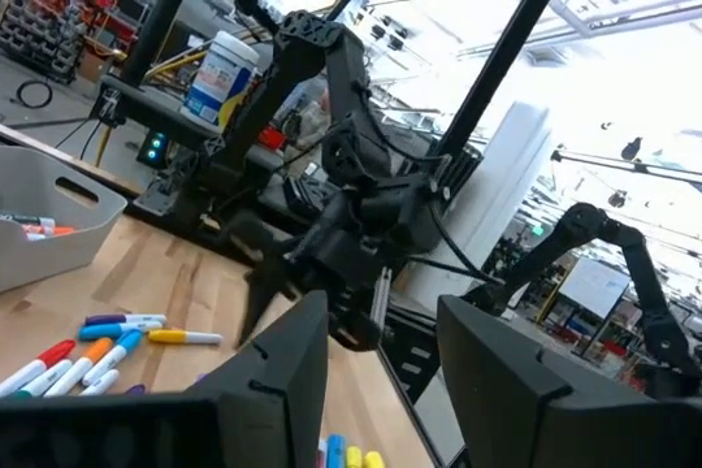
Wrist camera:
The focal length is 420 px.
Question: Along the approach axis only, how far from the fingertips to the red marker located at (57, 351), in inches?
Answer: About 7.6in

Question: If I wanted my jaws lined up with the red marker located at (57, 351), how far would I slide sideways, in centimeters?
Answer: 25.1cm to the left

